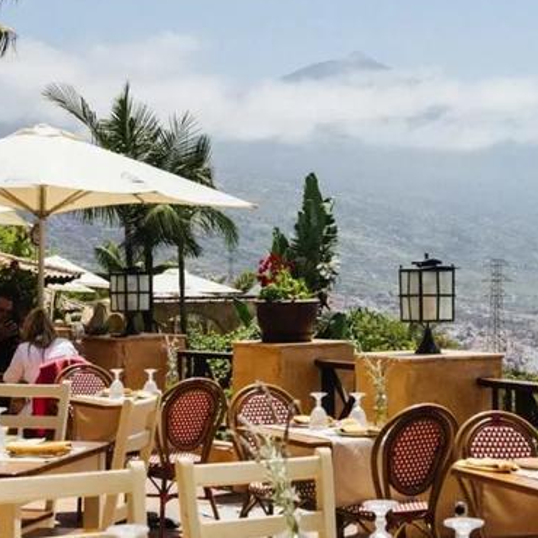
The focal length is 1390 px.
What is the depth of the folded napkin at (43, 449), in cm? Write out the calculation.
Edges: (6, 448), (72, 448)
True span ≈ 29.1 cm
Span in pixels = 72 − 6 = 66 px
Distance = focal length × true span / span in pixels = 1390 × 29.1 / 66 = 612.9 cm
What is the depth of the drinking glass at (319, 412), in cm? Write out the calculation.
Edges: (320, 391), (318, 429)
True span ≈ 20.8 cm
Span in pixels = √((320 − 318)² + (429 − 391)²) = 38 px
Distance = focal length × true span / span in pixels = 1390 × 20.8 / 38 = 760.8 cm
